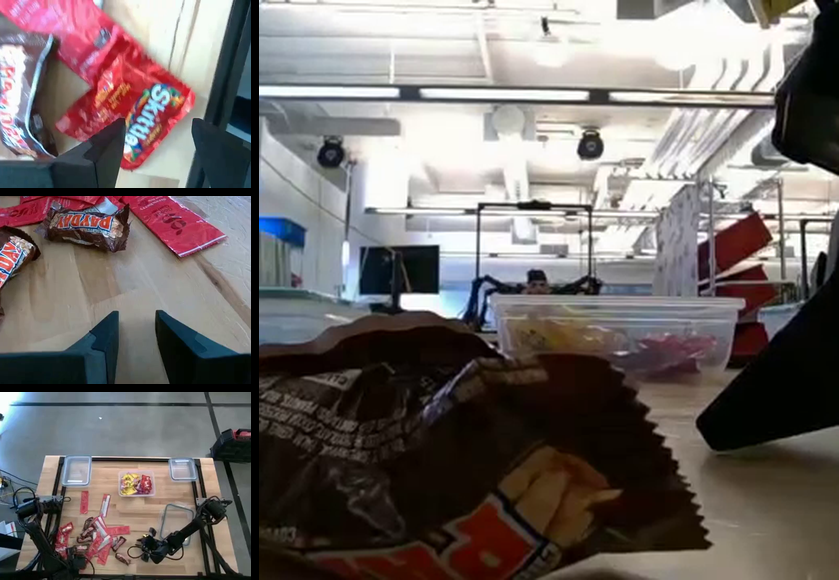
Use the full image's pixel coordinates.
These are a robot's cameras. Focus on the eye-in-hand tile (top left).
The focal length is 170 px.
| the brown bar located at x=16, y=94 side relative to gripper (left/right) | left |
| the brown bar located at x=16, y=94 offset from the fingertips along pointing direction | 0.3 inches |
